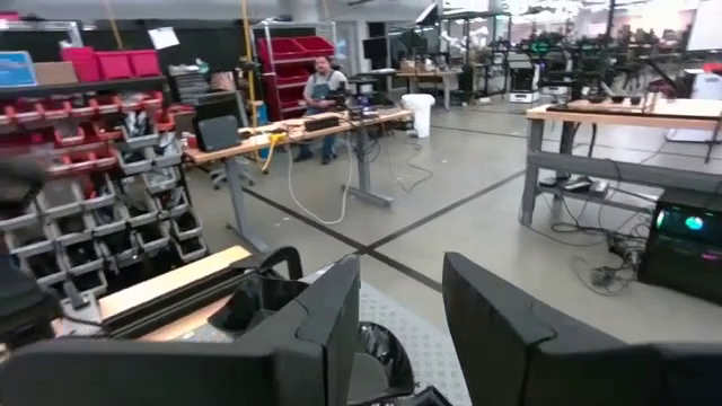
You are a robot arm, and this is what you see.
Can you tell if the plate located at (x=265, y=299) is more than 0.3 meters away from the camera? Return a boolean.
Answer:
true
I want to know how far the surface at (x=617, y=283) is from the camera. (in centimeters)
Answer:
I'd say 195.6 centimeters.
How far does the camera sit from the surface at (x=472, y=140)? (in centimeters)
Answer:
490.5 centimeters, roughly.
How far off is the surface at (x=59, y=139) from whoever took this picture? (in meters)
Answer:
It's about 1.750 meters away.
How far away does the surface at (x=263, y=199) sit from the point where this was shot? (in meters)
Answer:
Roughly 3.565 meters.
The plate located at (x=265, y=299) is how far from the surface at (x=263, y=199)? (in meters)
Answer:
Around 3.271 meters, point to point.
